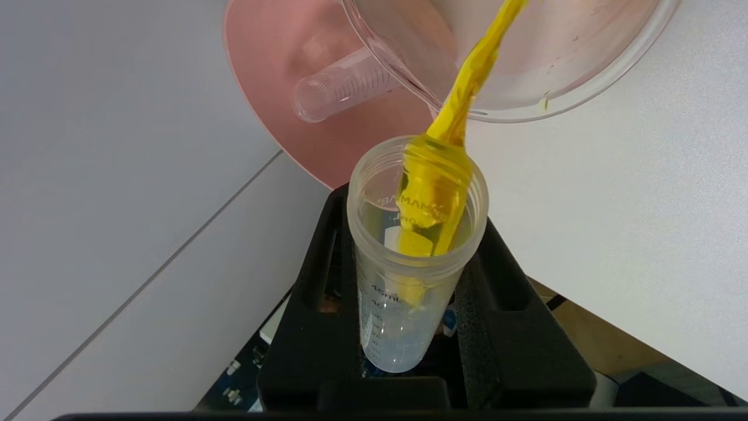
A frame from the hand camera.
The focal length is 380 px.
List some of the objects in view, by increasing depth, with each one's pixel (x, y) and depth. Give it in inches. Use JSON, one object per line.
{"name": "clear plastic tube", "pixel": [357, 78], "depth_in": 9.2}
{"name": "pink bowl", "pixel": [271, 45], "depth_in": 9.4}

